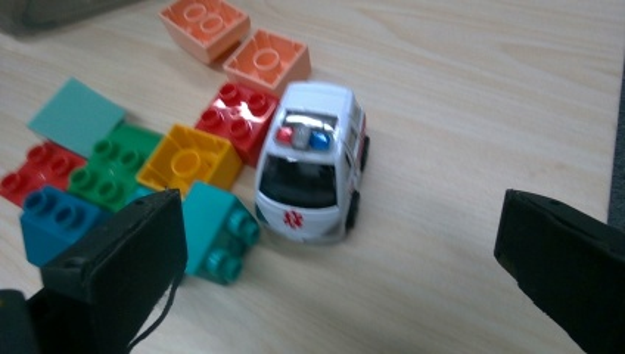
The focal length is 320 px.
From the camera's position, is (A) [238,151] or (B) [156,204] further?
(A) [238,151]

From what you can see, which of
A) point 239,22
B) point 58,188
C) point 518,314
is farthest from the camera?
point 239,22

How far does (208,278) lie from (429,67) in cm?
15.5

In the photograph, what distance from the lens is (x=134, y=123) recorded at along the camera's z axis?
184 millimetres

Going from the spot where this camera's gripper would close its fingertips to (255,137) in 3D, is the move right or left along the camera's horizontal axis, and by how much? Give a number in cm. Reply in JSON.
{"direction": "left", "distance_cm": 3.4}

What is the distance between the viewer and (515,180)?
143 millimetres

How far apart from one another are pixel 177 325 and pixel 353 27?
0.610ft

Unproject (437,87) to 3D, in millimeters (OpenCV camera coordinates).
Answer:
(67, -47, 170)

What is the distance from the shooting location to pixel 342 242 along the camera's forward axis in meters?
0.140

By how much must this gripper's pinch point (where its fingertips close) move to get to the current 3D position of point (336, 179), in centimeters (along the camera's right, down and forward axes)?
(0.0, -0.6, 0.7)

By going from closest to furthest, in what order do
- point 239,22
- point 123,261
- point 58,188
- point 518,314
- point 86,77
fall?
point 123,261
point 518,314
point 58,188
point 239,22
point 86,77

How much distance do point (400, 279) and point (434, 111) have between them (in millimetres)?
87

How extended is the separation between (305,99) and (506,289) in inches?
4.26

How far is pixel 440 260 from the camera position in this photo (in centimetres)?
13.2

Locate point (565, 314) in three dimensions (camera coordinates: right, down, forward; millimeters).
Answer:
(53, 29, 67)

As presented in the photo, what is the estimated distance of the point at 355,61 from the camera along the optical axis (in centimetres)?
18.5

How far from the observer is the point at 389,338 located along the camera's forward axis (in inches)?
4.79

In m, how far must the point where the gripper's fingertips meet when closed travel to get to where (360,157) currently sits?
0.035

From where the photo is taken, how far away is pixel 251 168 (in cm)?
16.0

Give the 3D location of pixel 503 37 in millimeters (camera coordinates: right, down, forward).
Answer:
(109, -79, 181)

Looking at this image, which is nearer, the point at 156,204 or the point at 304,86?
the point at 156,204

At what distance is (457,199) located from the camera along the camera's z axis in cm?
14.2

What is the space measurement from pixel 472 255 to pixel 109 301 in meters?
0.127

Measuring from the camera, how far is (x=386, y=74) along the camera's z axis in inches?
7.02

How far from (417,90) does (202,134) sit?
112mm

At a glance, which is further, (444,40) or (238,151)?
(444,40)

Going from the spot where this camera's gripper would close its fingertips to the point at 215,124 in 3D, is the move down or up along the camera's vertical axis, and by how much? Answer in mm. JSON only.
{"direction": "up", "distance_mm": 31}
